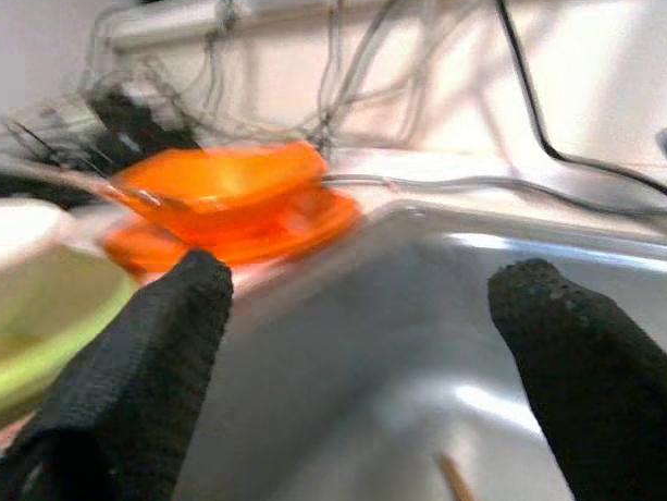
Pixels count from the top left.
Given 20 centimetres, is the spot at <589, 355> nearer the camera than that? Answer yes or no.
Yes.
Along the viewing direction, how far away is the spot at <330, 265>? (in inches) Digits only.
12.9
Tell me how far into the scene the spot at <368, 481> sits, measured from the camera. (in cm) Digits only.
33.5
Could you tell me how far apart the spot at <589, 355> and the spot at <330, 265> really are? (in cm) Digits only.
26.1
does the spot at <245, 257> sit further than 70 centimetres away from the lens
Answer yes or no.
No.
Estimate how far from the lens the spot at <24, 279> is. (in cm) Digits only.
21.4
